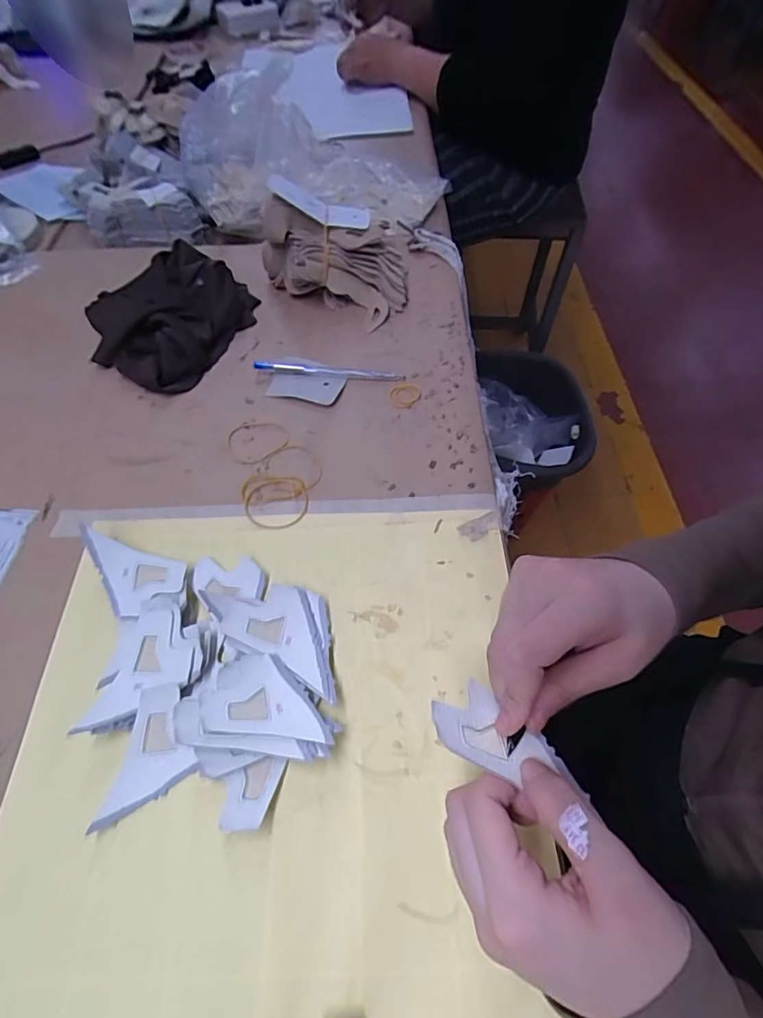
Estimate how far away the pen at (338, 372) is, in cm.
45.6
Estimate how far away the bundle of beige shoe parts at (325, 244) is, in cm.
49.6
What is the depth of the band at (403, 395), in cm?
45.0
